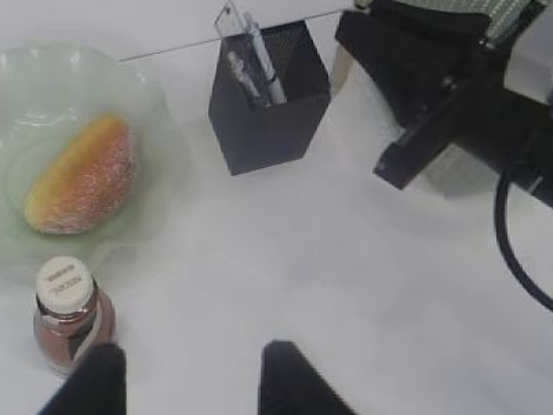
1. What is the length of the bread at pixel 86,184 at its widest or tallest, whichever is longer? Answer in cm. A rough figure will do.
approximately 11cm
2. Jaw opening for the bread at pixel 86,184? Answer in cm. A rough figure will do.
approximately 6cm
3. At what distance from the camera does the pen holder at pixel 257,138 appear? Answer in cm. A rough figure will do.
approximately 56cm
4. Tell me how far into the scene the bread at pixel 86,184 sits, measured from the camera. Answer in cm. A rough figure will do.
approximately 53cm
